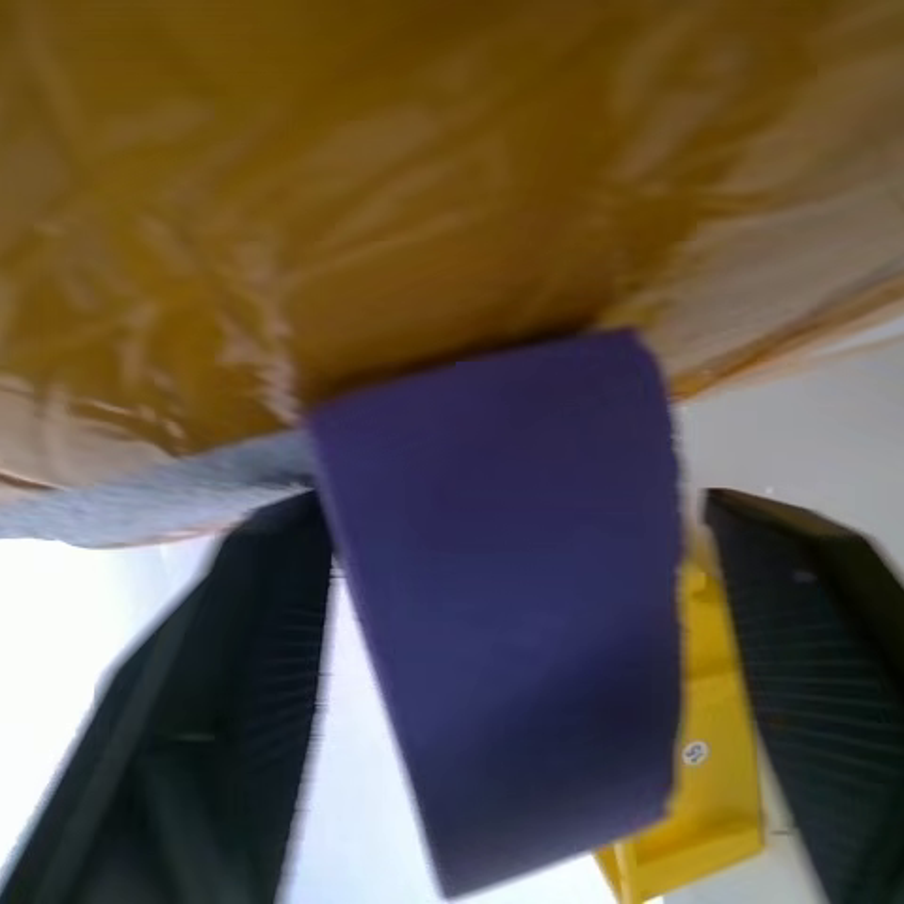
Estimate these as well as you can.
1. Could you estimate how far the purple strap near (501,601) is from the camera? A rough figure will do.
Approximately 7 cm.
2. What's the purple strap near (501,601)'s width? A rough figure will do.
Approximately 3 cm.
